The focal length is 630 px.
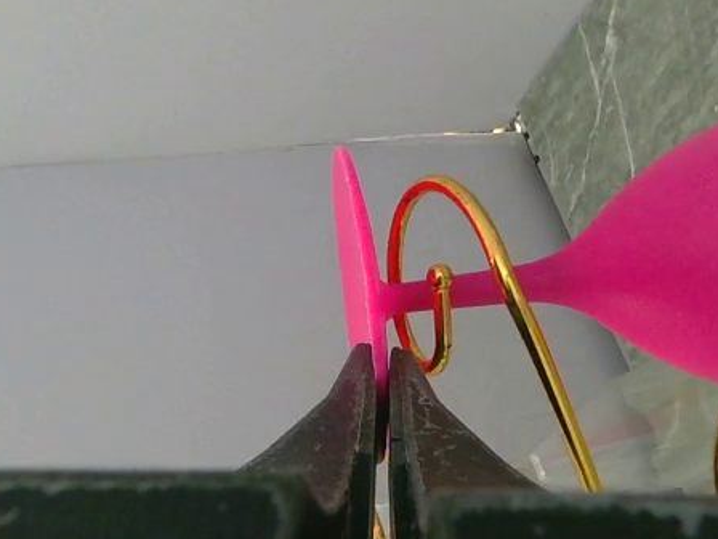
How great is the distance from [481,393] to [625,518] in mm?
512

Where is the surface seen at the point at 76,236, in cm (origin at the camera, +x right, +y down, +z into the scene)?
(-22.1, -2.6, 50.2)

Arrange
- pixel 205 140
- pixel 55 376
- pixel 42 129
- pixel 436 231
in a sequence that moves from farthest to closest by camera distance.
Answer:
pixel 436 231
pixel 205 140
pixel 42 129
pixel 55 376

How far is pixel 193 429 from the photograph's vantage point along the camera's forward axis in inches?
17.96

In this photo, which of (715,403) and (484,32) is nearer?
(715,403)

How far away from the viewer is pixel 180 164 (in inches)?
21.93

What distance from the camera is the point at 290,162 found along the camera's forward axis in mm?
589

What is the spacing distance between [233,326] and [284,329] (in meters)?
0.040

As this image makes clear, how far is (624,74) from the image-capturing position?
1.655 ft

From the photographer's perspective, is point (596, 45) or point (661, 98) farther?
point (596, 45)

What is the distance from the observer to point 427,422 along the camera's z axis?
0.094 meters

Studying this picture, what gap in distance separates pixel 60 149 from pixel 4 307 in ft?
0.441

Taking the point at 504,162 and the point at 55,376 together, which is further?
the point at 504,162

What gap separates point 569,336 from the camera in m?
0.580

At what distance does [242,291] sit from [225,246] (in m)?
0.043

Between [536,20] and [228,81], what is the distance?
268 mm

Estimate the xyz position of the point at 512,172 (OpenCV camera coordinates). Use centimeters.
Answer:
(16.3, -10.3, 66.0)

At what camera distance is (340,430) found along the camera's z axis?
9.3cm

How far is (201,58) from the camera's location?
474 mm

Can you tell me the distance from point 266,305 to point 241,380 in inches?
2.62

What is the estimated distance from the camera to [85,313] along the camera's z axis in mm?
475

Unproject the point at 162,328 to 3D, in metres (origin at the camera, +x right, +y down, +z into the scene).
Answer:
(-0.149, 0.045, 0.485)

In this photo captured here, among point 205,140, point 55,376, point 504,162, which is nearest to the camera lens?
point 55,376
